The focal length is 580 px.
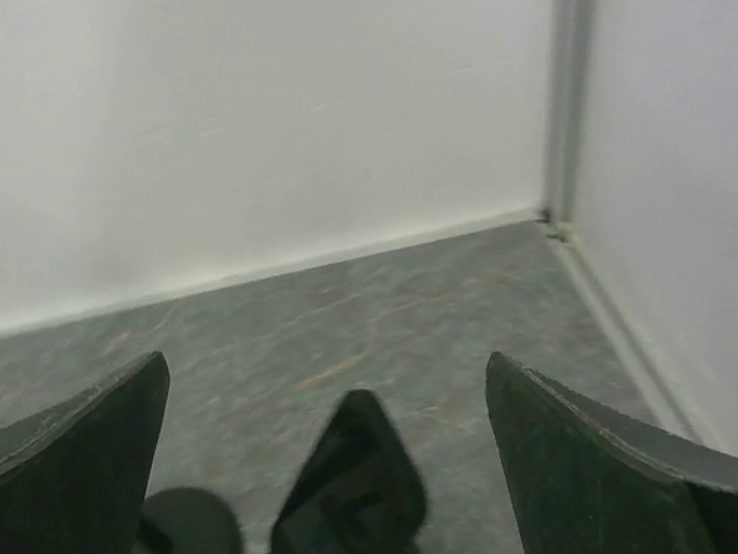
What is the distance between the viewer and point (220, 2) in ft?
1.643

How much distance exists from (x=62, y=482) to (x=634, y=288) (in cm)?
56.4

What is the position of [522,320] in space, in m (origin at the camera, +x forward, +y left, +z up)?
(0.562, -0.146, -0.042)

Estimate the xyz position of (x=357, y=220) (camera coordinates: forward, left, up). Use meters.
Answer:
(0.676, 0.015, 0.066)

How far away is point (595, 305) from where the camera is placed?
0.565m

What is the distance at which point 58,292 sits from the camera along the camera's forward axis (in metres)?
0.675

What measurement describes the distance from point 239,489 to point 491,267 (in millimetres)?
338

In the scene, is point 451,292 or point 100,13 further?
point 451,292

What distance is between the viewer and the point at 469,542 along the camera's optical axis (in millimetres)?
418

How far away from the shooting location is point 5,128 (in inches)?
21.26

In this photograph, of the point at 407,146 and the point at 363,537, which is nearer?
the point at 363,537

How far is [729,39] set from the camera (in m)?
0.375

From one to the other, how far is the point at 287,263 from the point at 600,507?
614mm

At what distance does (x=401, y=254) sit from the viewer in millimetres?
661

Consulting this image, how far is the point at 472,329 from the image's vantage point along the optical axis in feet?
1.850

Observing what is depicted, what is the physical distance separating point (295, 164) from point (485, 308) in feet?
0.818

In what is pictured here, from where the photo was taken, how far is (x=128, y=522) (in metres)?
0.117

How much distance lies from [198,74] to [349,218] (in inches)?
9.08

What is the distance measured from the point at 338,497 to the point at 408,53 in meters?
0.424

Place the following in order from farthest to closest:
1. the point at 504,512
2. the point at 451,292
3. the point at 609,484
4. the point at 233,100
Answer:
1. the point at 451,292
2. the point at 233,100
3. the point at 504,512
4. the point at 609,484

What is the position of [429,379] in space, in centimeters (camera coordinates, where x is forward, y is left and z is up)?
(52.9, -5.4, -9.3)

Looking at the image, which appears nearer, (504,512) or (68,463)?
(68,463)

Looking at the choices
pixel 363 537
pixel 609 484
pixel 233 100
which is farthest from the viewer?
pixel 233 100
